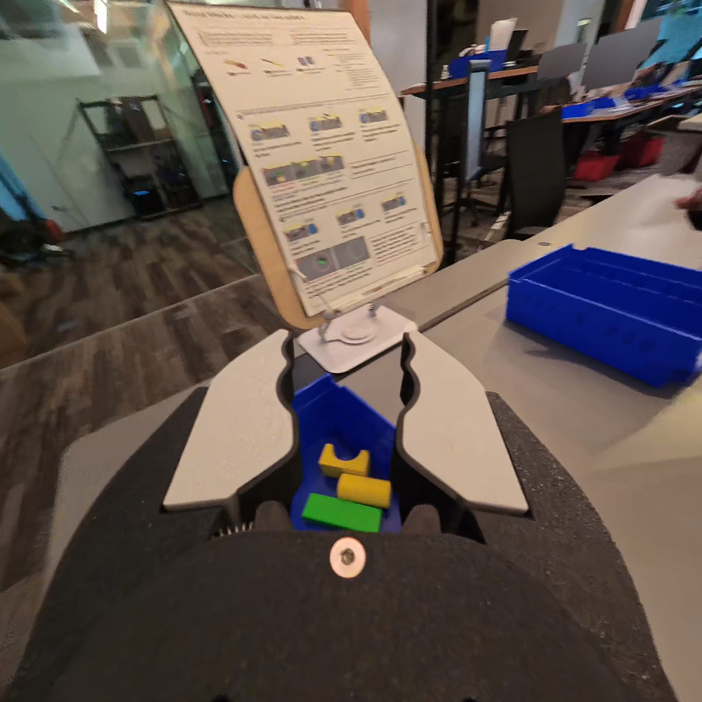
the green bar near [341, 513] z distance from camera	34.2 centimetres.
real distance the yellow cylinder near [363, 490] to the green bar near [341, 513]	3.6 centimetres.
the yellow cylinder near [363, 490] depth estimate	34.9 centimetres.
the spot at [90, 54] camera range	422.7 centimetres.
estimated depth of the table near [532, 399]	45.8 centimetres.
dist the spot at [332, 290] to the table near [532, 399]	35.5 centimetres.
